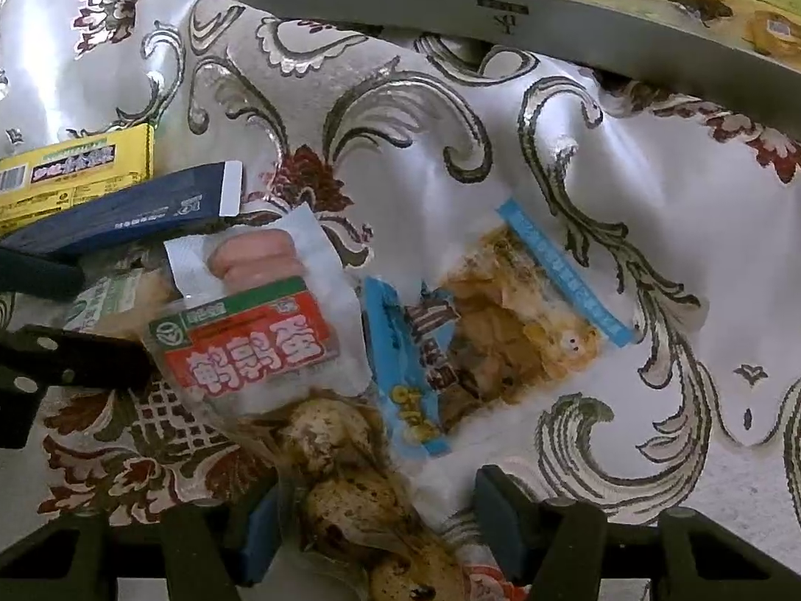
A crop window starts centred on the image; to bring it closer to the sausage packet near x=260, y=329, should it slide left or right? left
If I want a cropped picture showing the sausage packet near x=260, y=329 without the blue-trimmed packet near x=514, y=320, should I cut from the left or right side? right
